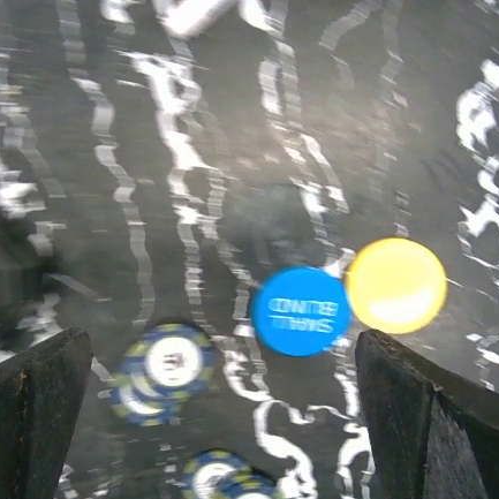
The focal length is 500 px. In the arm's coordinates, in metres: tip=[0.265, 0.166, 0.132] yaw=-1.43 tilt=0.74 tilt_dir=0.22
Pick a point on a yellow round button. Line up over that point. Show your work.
Yellow round button: pixel (397, 282)
Going straight down, the gripper lands at: (245, 283)
Gap right in the image ~ 0.080 m
Gap up in the image ~ 0.000 m
Image right, in the arm's axes = (cos(yaw), sin(yaw)) = (cos(-1.43), sin(-1.43)) = (0.140, -0.990)
Image up, in the arm's axes = (-sin(yaw), cos(yaw)) = (0.990, 0.140)
Move = gap right * image right + gap up * image up = 0.080 * (0.140, -0.990) + 0.000 * (0.990, 0.140) = (0.011, -0.079) m
New position = tip + move = (0.265, 0.166) + (0.011, -0.079) = (0.276, 0.087) m
Distance to move = sqrt(0.011**2 + (-0.079)**2) = 0.080 m
Lined up already (within 0.02 m)? 0.080 >= 0.02, so no
